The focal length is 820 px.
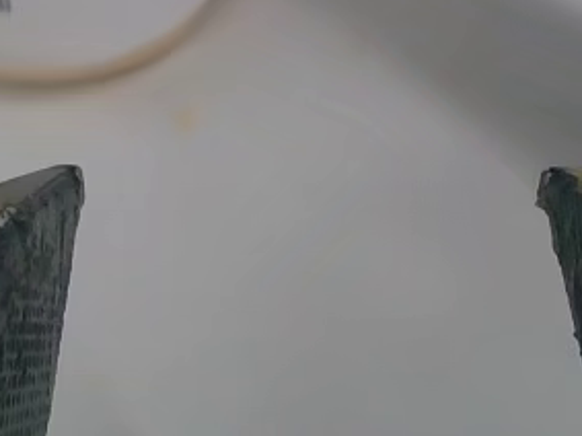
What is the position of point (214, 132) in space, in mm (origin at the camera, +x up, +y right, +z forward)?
(26, -23, 240)

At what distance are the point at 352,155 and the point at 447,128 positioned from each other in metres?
0.031

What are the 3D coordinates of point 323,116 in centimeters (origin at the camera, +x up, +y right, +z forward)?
(3.1, 1.0, 24.6)

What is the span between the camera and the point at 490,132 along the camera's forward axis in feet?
0.799

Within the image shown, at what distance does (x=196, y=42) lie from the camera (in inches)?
10.54

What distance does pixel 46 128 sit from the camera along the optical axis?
0.790 feet

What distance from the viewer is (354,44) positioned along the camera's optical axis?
0.270m

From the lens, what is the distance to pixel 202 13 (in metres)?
0.278

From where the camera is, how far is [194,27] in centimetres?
27.2

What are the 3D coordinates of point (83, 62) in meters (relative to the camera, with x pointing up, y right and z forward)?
(0.047, -0.063, 0.240)

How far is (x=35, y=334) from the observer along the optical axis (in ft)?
0.275

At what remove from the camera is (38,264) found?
0.085 m

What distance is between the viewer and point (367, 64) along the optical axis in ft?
0.865
